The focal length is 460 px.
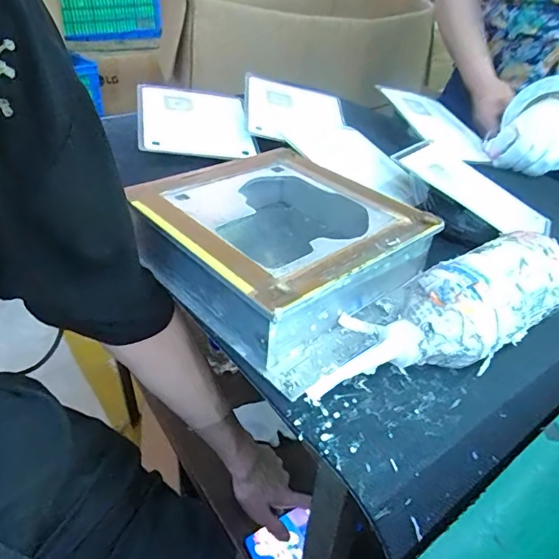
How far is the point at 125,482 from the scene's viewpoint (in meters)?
0.414

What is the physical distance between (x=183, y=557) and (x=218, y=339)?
19.7cm

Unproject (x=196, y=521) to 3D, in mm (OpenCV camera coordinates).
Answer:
(-78, 227, 429)

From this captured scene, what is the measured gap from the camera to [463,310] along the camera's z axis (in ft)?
0.978

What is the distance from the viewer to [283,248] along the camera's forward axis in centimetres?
45.7

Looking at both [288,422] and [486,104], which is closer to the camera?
[288,422]

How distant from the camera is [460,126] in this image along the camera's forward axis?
70.6 centimetres

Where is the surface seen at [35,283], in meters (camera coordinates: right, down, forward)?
(-0.171, 0.003, 0.320)

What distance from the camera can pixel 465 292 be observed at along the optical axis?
301mm

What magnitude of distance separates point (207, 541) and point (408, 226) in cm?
33.5

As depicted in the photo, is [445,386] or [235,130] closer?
[445,386]

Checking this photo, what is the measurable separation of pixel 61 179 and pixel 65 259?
2.21 inches

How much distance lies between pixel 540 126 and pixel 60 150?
64.5cm

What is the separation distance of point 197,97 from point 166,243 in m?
0.368

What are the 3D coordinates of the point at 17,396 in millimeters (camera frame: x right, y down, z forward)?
(-209, 93, 365)

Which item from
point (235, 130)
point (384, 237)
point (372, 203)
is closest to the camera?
point (384, 237)

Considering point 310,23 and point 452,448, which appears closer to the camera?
point 452,448

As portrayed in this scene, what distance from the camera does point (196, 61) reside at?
91.0 cm

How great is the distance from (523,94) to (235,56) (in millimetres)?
537

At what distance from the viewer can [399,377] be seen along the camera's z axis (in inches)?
12.89

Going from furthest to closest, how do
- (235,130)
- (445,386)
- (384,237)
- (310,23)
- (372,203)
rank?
1. (310,23)
2. (235,130)
3. (372,203)
4. (384,237)
5. (445,386)

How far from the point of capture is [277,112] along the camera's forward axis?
65.9cm

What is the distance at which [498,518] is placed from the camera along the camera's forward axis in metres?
0.228
